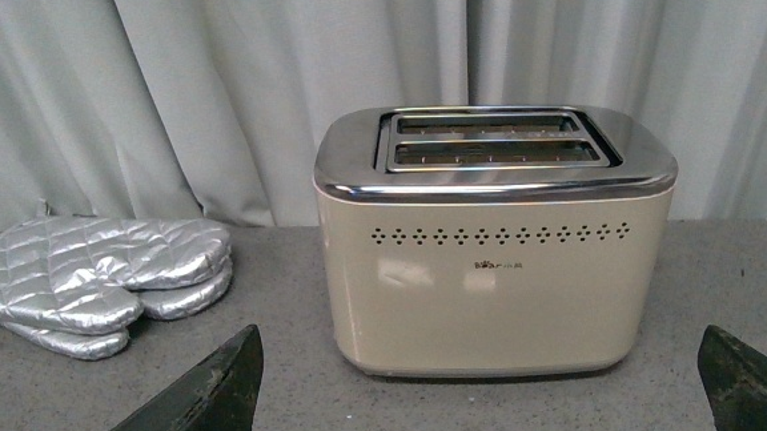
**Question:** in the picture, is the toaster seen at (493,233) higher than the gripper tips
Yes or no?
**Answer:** yes

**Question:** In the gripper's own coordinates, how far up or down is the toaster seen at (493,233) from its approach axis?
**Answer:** 11.0 centimeters down

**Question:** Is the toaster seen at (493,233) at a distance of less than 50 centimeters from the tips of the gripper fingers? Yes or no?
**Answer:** yes

